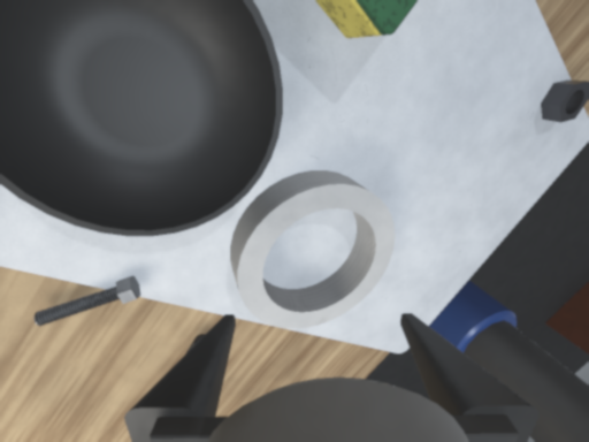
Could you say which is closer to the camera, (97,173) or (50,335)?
(97,173)

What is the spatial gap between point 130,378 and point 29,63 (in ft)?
0.629

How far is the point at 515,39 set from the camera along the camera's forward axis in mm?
187

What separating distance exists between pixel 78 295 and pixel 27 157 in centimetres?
8.6

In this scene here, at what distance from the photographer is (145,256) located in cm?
16.6

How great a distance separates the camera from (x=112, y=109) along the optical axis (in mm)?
127

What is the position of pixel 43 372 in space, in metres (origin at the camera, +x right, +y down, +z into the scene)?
(-0.151, 0.091, 0.180)

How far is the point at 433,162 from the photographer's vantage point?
21.0 centimetres

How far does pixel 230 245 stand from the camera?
18.2cm

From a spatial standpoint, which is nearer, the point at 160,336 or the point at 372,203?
the point at 372,203

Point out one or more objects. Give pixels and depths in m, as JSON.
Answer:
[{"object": "bowl", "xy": [136, 109], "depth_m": 0.130}, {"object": "bolt", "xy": [122, 291], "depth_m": 0.158}, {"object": "nut", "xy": [559, 98], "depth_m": 0.210}]

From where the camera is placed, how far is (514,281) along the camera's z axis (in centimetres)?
176.7

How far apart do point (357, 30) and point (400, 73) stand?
0.048 meters

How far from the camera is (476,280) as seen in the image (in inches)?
63.36

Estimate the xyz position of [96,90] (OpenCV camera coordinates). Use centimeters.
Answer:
(-8.1, -5.3, 12.2)

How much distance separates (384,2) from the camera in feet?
0.375

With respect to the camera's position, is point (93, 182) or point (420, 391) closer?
point (93, 182)

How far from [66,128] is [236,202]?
7.4cm
